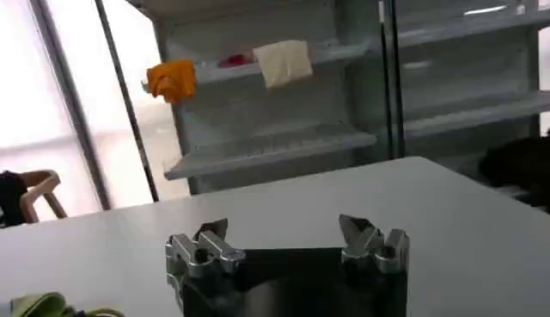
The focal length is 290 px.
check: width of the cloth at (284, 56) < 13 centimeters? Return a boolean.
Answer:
False
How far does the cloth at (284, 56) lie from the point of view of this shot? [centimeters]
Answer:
110.9 centimeters
